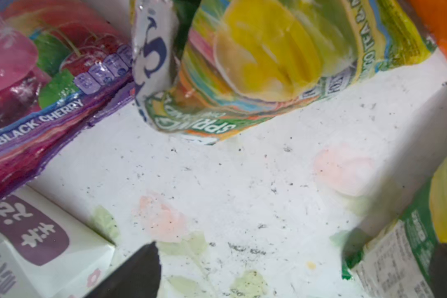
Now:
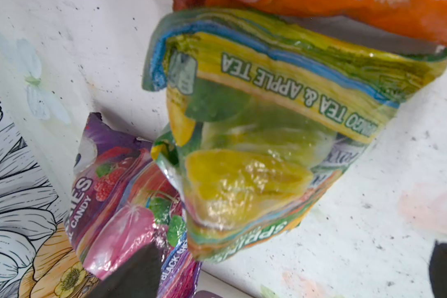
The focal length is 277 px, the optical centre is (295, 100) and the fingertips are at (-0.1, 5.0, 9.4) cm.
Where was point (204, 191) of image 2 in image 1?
[242, 34]
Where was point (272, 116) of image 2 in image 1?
[332, 9]
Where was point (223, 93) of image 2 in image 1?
out of view
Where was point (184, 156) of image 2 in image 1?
out of view
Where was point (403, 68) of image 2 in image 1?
[406, 42]
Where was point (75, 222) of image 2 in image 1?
out of view
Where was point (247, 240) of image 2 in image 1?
[196, 124]
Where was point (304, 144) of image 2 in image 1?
[337, 50]
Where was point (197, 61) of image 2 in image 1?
out of view
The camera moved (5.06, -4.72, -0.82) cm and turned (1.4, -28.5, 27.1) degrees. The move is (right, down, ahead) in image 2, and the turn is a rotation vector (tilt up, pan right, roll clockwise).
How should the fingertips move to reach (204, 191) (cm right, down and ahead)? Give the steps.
Same point in image 1: (242, 34)
Lens distortion: small
Without the rotation = (242, 34) rotated by (-1.4, 28.5, -27.1) degrees = (354, 39)
Disparity in y = 39 − 191 = -152 px
Pixels from centre = 39 − 100 = -61 px
Depth = (focal length × move down − pixels from centre × move ahead) / disparity = (277 × (-4.72) − (-61) × (-0.82)) / (-152) = (-1307.44 − 50.02) / (-152) = -1357.46 / (-152) = 8.9 cm
Right of the camera ≈ -2.9 cm
Down from the camera ≈ 2.7 cm
From the fingertips = (right, down, depth) − fingertips = (-2.9, 2.7, 8.9) − (-0.1, 5.0, 9.4) = (-2.8, -2.3, -0.5) cm
Between the fingers? no
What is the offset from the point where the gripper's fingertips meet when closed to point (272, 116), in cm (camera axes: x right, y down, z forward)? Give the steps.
Same point in image 1: (332, 9)
Lens distortion: small
Without the rotation = (332, 9) rotated by (-1.4, 28.5, -27.1) degrees = (432, -42)
Disparity in x = 432 − 272 = 160 px
Pixels from centre = 432 − 295 = 137 px
Depth = (focal length × move right − pixels from centre × move ahead) / disparity = (277 × 5.06 − 137 × (-0.82)) / 160 = (1401.62 − (-112.34)) / 160 = 1513.96 / 160 = 9.5 cm
Right of the camera = (x − centre x) × depth / focal length = (272 − 295) × 9.5 / 277 = -0.8 cm
Down from the camera = (y − centre y) × depth / focal length = (116 − 100) × 9.5 / 277 = 0.5 cm
From the fingertips = (right, down, depth) − fingertips = (-0.8, 0.5, 9.5) − (-0.1, 5.0, 9.4) = (-0.7, -4.5, 0.1) cm
Between the fingers? no
